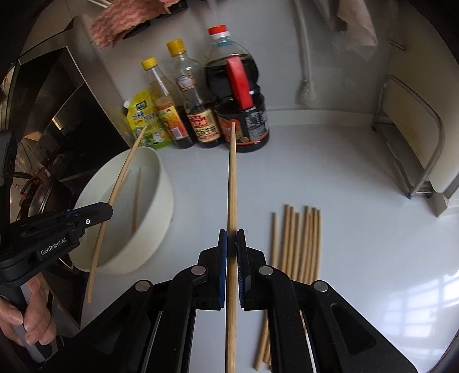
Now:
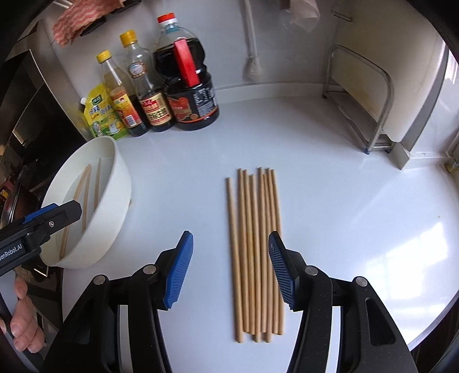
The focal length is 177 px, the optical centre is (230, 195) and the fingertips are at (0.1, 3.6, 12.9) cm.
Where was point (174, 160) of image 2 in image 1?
[221, 183]
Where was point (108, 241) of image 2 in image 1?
[146, 255]
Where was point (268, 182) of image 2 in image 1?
[313, 223]
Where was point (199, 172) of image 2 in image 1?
[246, 201]
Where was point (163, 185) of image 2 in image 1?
[208, 208]
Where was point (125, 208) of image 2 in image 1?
[166, 224]
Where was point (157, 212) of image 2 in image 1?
[199, 235]
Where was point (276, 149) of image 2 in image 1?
[324, 186]
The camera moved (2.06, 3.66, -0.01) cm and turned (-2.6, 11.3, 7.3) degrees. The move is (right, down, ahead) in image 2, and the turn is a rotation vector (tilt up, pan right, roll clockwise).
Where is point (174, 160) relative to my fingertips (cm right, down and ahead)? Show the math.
Same point in image 1: (221, 183)
Lens distortion: too large to triangulate
Depth by eye ≈ 32.3 cm
Right of the camera ≈ -10.7 cm
Down from the camera ≈ -6.8 cm
Offset = (right, down, depth) - fingertips = (-10.7, -6.8, 32.3) - (0.1, 3.6, 12.9) = (-10.8, -10.4, 19.4) cm
Between the fingers? no
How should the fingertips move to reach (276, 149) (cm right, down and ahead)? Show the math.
Same point in image 1: (324, 186)
Lens distortion: large, but it has little effect on this depth
With the camera's turn undone = (324, 186) rotated by (2.6, -11.3, -7.3) degrees = (281, 170)
Disparity in y = 170 - 149 = 21 px
Pixels from centre = 170 - 195 = -25 px
Depth = (focal length × move down - pixels from centre × move ahead) / disparity = (177 × 3.66 - (-25) × (-0.01)) / 21 = (647.82 - 0.25) / 21 = 647.57 / 21 = 30.8 cm
Right of the camera ≈ 8.4 cm
Down from the camera ≈ -8.6 cm
Offset = (right, down, depth) - fingertips = (8.4, -8.6, 30.8) - (0.1, 3.6, 12.9) = (8.3, -12.2, 17.9) cm
Between the fingers? no
